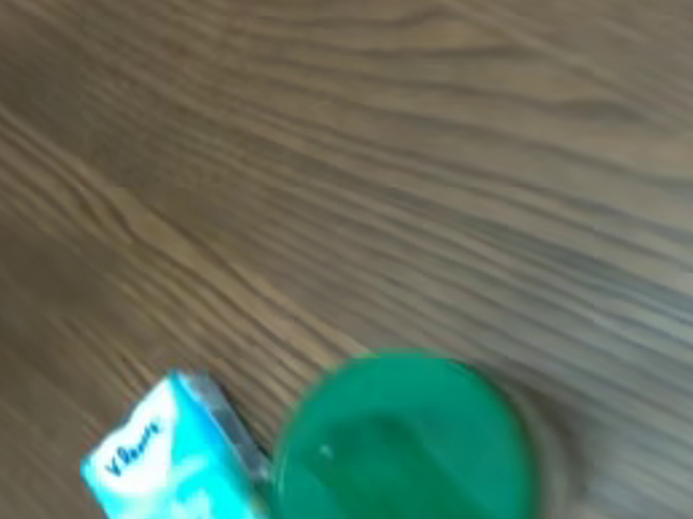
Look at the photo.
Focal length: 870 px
Between pixel (664,242) and pixel (188,12), the one lying at greater depth is pixel (188,12).
The range offset of pixel (36,466) beyond pixel (255,506) is 68 mm.
From pixel (188,12) to pixel (255,506) it is 206 mm.
Pixel (509,70) sits 311 mm from the camera.
From the viewpoint of this photo, pixel (346,111) is 332 mm away.
The depth at pixel (581,159) is 293 mm.
A string stretched from pixel (36,466) to pixel (581,159) would measure 238 mm.
